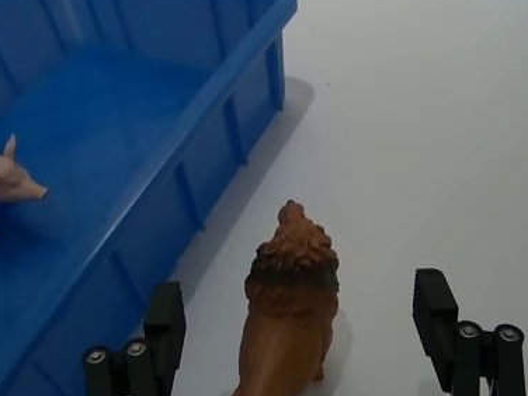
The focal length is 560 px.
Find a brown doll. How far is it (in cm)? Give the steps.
Location: (292, 282)
Edge pixels: (249, 308), (332, 324)
Size in the image = sqrt((332 - 249)^2 + (324 - 308)^2) = 85 px
Real size: about 3.0 cm
Distance from the camera = focal length * real size / size in the image = 560 * 3.0 / 85 = 19.8 cm
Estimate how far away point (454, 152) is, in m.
0.303
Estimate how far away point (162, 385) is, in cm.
14.5
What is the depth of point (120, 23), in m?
0.358
